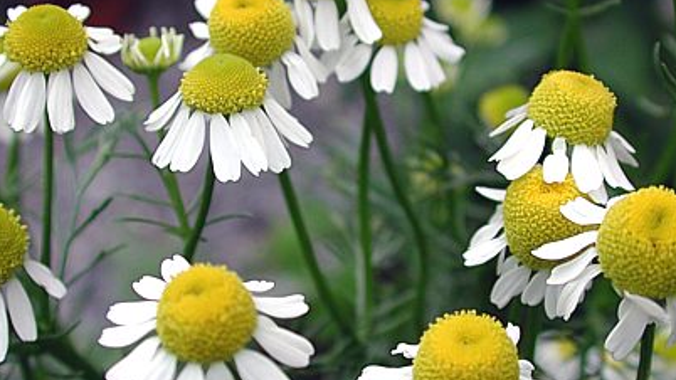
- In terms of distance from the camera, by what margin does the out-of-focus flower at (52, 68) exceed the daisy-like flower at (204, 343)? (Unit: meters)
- ~0.028 m
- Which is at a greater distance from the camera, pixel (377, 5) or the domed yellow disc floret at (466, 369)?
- pixel (377, 5)
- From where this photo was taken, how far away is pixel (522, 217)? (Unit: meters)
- ~0.192 m
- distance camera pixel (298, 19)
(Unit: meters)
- ~0.214 m
